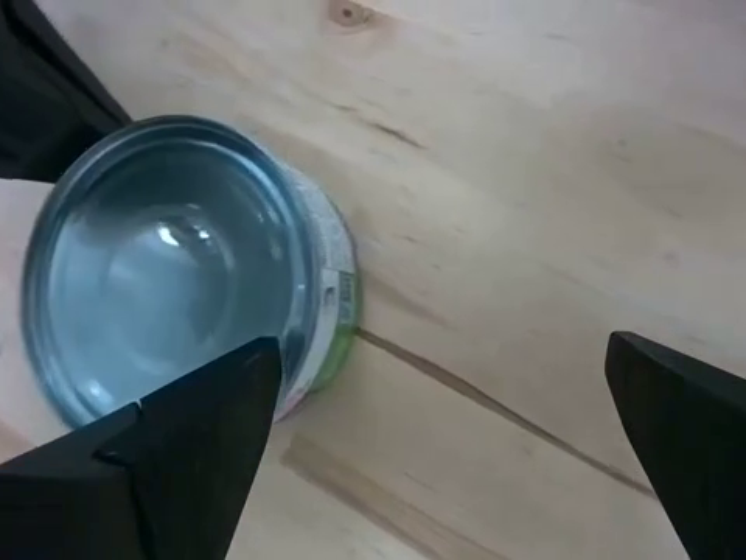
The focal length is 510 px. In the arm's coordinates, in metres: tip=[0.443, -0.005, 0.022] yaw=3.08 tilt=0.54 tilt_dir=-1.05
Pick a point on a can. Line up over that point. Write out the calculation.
Can: pixel (179, 266)
Spot straight below the gripper: (478, 358)
Gap right in the picture ~ -0.076 m
Gap up in the picture ~ 0.024 m
Picture right, in the arm's axes = (cos(yaw), sin(yaw)) = (cos(3.08), sin(3.08)) = (-0.998, 0.062)
Picture up, in the arm's axes = (-sin(yaw), cos(yaw)) = (-0.062, -0.998)
Move = gap right * picture right + gap up * picture up = -0.076 * (-0.998, 0.062) + 0.024 * (-0.062, -0.998) = (0.074, -0.029) m
Goal = tip + move = (0.443, -0.005) + (0.074, -0.029) = (0.517, -0.034) m
Distance to move = sqrt(0.074**2 + (-0.029)**2) = 0.079 m
Lined up before the move (within 0.02 m)? 0.079 >= 0.02, so no
